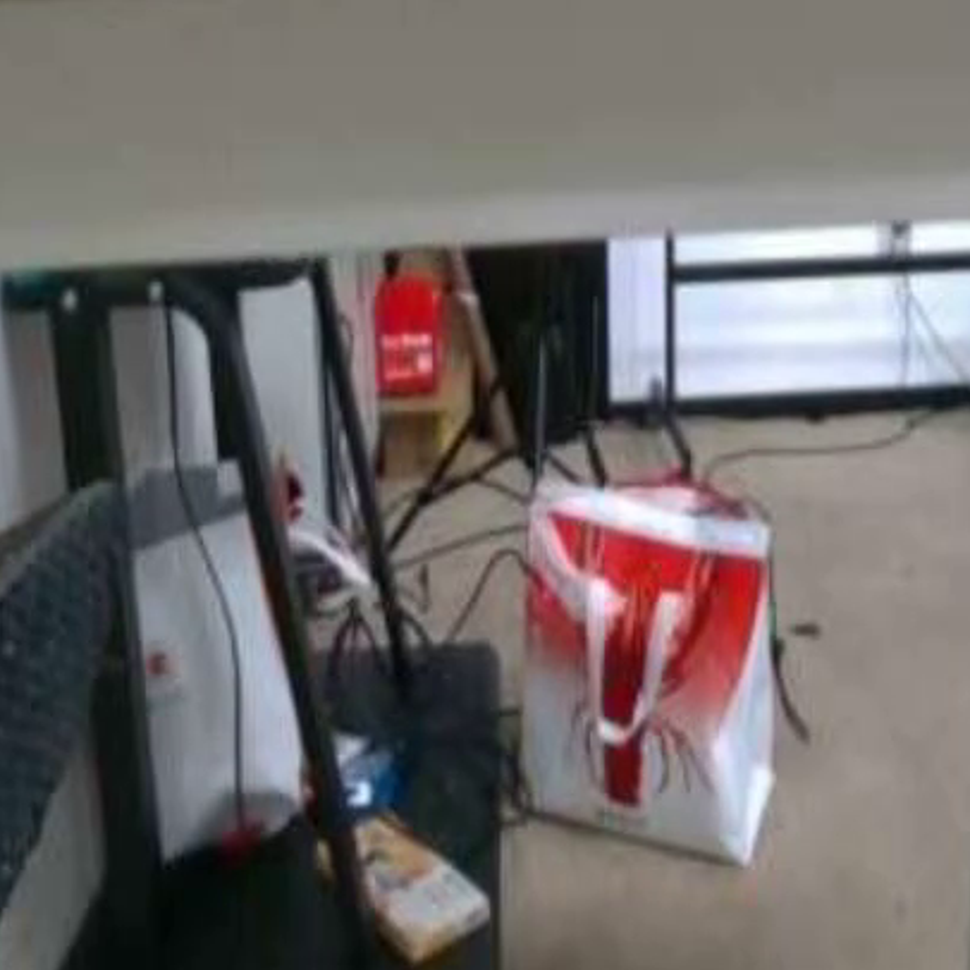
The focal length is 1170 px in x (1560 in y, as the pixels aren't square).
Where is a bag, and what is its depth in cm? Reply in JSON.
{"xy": [646, 655], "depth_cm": 132.8}
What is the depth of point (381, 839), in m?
1.229
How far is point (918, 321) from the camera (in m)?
2.956
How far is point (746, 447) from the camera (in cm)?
276.6
